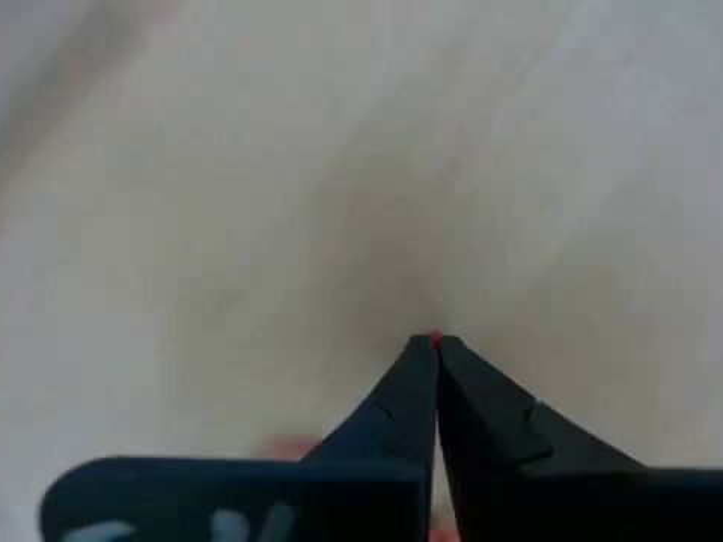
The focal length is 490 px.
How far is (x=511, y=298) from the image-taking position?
0.102 m

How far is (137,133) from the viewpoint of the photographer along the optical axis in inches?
3.90

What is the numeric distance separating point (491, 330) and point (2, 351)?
106 millimetres

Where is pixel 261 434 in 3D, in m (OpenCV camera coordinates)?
(-0.022, 0.036, 0.108)

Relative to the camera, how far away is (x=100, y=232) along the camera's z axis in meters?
0.102

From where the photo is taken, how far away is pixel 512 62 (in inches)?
3.75

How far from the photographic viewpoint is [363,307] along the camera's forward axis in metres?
0.103

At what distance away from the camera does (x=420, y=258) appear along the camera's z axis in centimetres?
10.1

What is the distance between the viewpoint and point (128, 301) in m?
0.104

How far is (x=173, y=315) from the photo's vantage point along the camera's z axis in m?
0.105

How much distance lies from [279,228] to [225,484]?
0.071 metres

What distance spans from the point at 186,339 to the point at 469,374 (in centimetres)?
6.0

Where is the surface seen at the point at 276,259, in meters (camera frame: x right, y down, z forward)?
(-0.018, -0.002, 0.102)

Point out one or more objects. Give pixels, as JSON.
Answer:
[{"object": "red rubber band", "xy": [434, 337]}]

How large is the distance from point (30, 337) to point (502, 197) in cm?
10.5
